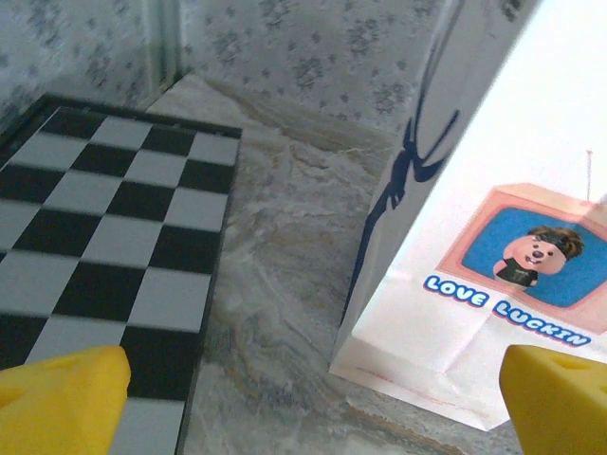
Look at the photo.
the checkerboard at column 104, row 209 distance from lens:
10 inches.
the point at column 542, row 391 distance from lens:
3 inches.
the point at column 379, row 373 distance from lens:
9 inches.
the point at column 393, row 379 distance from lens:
9 inches.
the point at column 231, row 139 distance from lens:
14 inches.
